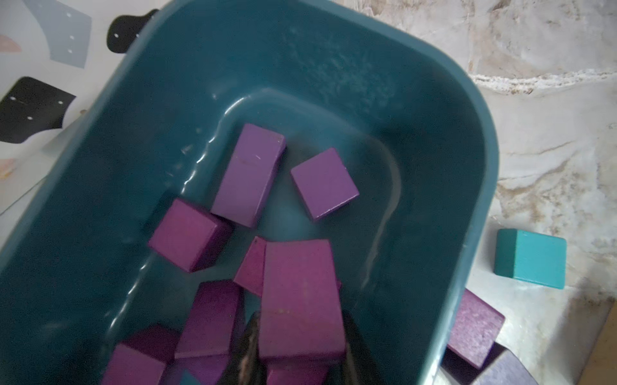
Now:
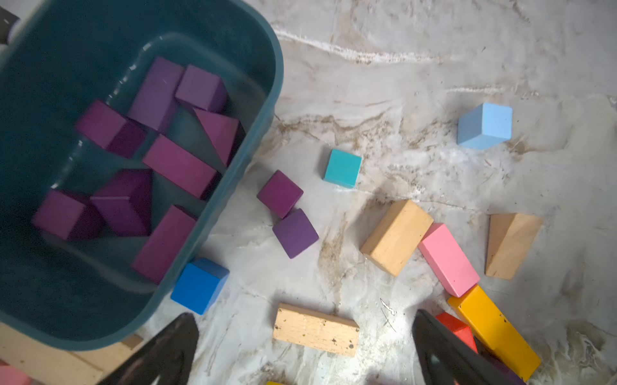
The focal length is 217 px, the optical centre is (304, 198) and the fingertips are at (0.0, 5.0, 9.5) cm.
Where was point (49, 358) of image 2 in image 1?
out of view
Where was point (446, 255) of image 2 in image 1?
out of view
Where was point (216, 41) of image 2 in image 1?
[323, 94]
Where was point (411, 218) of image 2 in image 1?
out of view
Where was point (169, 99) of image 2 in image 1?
[266, 182]
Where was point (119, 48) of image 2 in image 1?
[197, 119]
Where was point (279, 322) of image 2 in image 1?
out of view
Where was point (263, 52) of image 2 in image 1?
[416, 106]
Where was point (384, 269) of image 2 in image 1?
out of view
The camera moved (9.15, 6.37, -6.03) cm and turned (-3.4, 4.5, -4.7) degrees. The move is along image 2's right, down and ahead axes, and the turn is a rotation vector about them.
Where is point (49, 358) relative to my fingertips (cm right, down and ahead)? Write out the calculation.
In image 1: out of view, so can't triangulate
Depth by eye ≈ 16.7 cm
Right of the camera ≈ -19.8 cm
Down from the camera ≈ 11.6 cm
From the fingertips = (right, down, depth) - fingertips = (-19.8, 11.6, 16.7) - (0.0, 5.0, 9.5) = (-19.8, 6.6, 7.2) cm
Is that point where the fingertips would close? no
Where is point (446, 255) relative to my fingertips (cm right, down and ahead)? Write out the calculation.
In image 1: out of view, so can't triangulate
Depth by eye ≈ 20.1 cm
Right of the camera ≈ 13.2 cm
Down from the camera ≈ 4.9 cm
From the fingertips = (right, down, depth) - fingertips = (13.2, 4.9, 20.1) - (0.0, 5.0, 9.5) = (13.2, -0.1, 10.6) cm
Is that point where the fingertips would close? no
